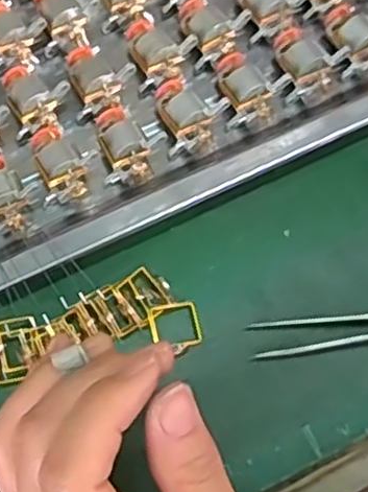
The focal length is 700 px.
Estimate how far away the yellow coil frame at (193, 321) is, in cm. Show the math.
Edges: (177, 301), (177, 356)
True size: about 2.2 cm
Apparent size = 356 - 301 = 55 px
Distance from the camera = focal length * true size / apparent size = 700 * 2.2 / 55 = 28.0 cm
